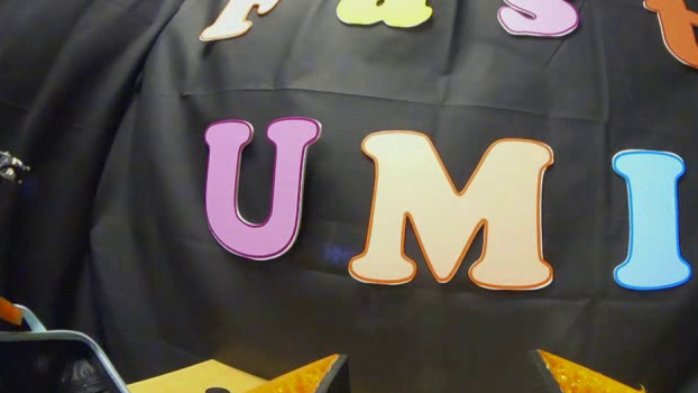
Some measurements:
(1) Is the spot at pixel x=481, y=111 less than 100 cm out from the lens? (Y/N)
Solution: Y.
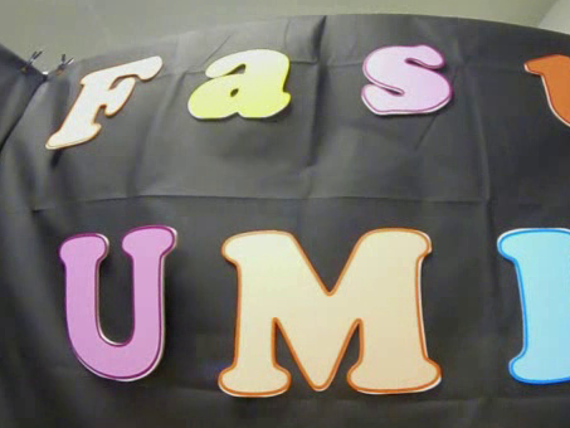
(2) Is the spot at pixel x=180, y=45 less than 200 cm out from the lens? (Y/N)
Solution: Y.
